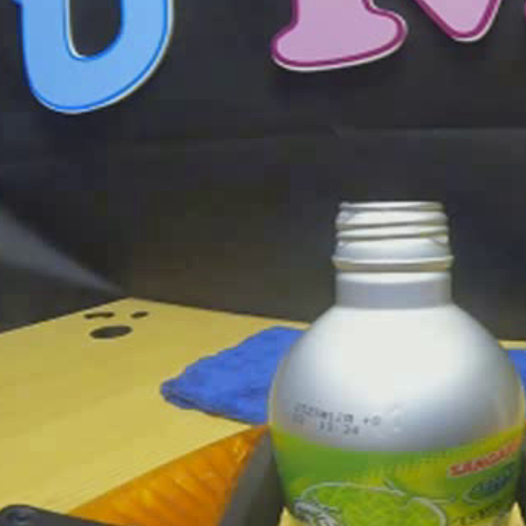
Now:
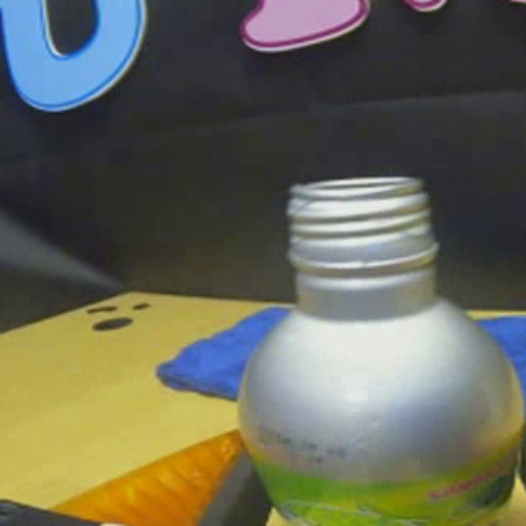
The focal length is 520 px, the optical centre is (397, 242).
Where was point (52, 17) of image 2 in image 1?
[75, 16]
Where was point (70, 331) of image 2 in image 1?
[68, 336]
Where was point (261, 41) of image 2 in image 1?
[291, 59]
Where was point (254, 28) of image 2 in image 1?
[285, 45]
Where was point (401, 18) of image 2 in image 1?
[437, 46]
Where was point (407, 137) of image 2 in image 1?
[430, 166]
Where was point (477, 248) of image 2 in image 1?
[490, 279]
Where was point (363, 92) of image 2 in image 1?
[392, 117]
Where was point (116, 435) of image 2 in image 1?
[121, 451]
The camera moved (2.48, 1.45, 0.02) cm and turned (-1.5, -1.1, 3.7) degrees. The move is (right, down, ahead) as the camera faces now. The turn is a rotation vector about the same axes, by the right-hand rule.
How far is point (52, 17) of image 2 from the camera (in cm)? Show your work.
Same point in image 1: (75, 16)
Lens distortion: too large to triangulate
Depth by eye ≈ 48.4 cm
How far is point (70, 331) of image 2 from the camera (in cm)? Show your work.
Same point in image 1: (68, 336)
Lens distortion: too large to triangulate
Depth by eye ≈ 57.5 cm
